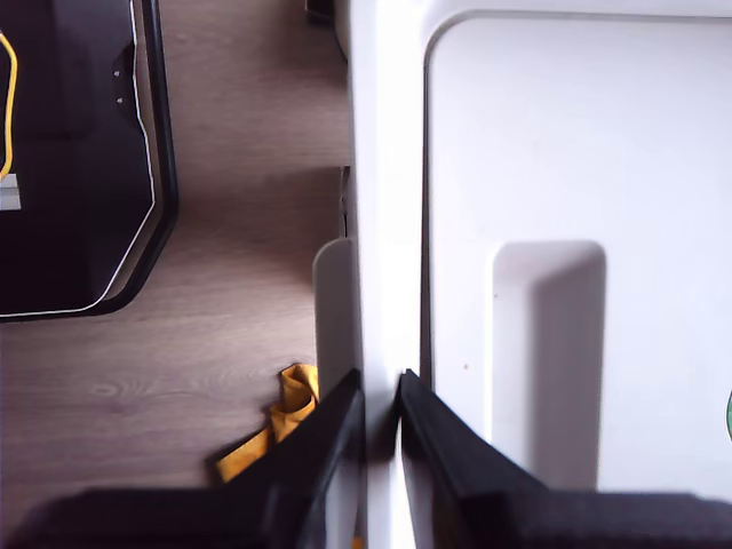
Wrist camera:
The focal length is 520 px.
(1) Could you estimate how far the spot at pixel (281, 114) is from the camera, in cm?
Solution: It's about 75.6 centimeters away.
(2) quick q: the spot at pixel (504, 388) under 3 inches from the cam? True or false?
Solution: False
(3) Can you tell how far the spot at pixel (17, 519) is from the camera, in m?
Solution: I'd estimate 0.809 meters.
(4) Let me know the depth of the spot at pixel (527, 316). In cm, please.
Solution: Somewhere near 15.3 centimeters.
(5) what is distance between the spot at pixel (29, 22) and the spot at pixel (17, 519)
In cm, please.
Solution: ~72.5 centimeters
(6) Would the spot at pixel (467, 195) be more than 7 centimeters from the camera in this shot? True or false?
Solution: True
